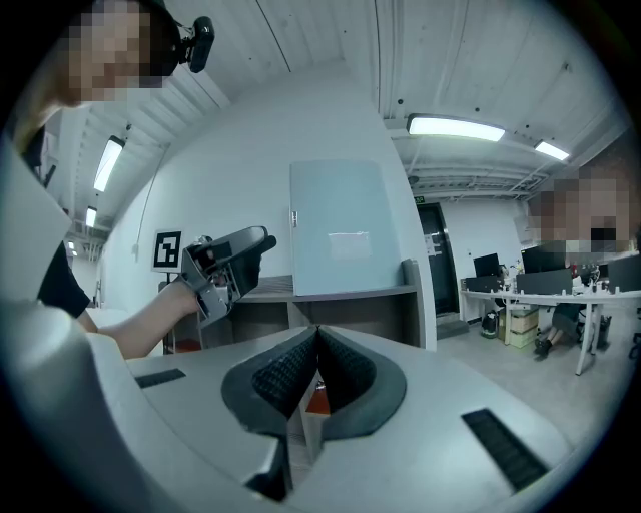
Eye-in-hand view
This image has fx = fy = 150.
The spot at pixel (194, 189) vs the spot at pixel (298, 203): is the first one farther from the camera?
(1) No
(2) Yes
2
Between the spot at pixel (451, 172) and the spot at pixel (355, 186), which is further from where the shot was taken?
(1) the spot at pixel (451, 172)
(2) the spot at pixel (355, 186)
1
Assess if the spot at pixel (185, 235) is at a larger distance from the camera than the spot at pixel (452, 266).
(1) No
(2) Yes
1
